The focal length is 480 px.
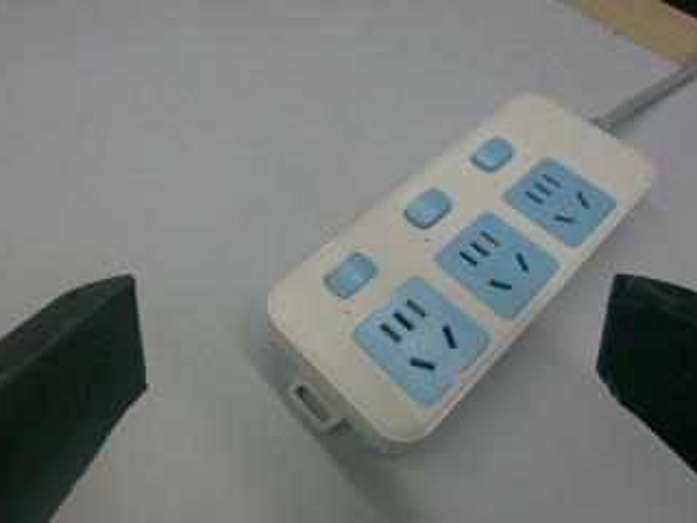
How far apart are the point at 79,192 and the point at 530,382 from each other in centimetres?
21.3

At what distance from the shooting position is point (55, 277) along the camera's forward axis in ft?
0.635

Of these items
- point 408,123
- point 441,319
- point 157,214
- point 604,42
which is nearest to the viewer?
point 441,319

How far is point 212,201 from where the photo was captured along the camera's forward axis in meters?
0.217

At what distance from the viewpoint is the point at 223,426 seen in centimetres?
16.7

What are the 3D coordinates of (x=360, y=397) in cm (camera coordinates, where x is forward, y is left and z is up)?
(14.6, -0.4, -4.2)

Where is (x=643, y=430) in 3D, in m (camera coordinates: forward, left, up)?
(0.173, -0.105, -0.060)

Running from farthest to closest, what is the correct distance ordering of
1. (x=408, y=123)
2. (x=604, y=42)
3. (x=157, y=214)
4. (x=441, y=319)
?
(x=604, y=42)
(x=408, y=123)
(x=157, y=214)
(x=441, y=319)

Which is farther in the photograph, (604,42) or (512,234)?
(604,42)

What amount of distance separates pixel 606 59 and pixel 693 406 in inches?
10.49

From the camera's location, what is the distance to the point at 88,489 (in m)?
0.154

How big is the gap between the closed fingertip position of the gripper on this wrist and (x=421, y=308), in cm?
5.4

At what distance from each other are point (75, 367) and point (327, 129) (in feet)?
0.645

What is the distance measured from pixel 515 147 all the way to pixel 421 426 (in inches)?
4.88

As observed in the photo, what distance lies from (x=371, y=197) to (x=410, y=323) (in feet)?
0.269

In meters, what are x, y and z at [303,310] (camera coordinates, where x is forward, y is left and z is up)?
(0.160, 0.015, -0.017)

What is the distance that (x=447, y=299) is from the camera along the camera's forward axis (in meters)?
0.164

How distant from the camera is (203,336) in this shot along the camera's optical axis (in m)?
0.183

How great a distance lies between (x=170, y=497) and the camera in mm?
154

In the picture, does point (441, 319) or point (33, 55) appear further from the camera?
point (33, 55)

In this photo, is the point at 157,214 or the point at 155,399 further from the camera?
the point at 157,214

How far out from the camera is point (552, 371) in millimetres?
183

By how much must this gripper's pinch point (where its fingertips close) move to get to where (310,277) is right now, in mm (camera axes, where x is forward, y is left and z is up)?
(54, 17, 1)

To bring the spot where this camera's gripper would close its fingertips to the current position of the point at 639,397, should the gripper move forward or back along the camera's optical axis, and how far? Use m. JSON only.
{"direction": "back", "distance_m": 0.027}

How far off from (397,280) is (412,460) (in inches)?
2.46

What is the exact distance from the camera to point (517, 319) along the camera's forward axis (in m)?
0.161

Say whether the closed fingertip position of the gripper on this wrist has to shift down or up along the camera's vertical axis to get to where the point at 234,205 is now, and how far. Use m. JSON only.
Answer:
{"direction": "up", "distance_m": 0.032}
